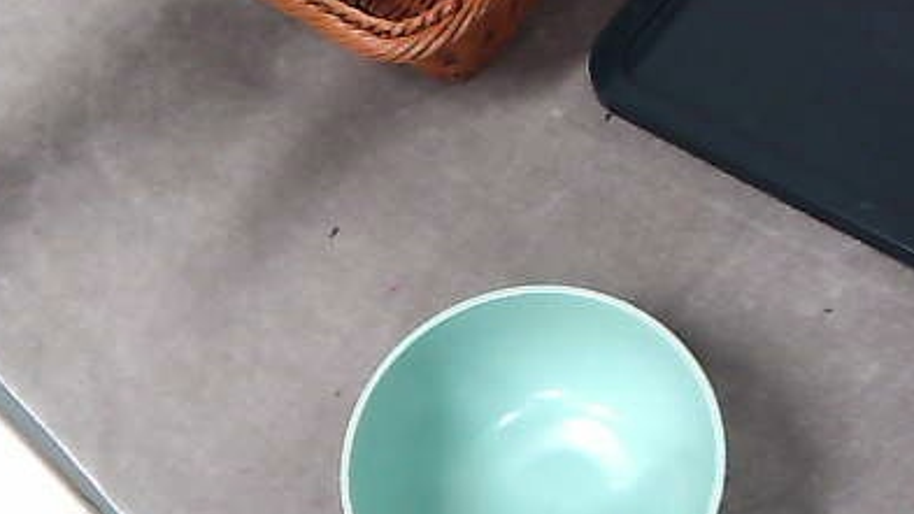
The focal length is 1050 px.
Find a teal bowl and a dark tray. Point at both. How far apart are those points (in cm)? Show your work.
Teal bowl: pixel (531, 477), depth ≈ 37.6 cm
Dark tray: pixel (838, 40), depth ≈ 39.1 cm
Offset in the image plane ≈ 19.9 cm
Depth offset = 39.1 − 37.6 = 1.5 cm
Straight-line distance = √(offset in the image plane² + depth offset²) = √(19.9² + 1.5²) = 20.0 cm
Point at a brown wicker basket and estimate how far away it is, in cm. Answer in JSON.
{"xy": [450, 12], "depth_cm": 39.9}
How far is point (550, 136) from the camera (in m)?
0.430
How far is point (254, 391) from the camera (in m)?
0.443
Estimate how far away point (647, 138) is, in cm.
41.1
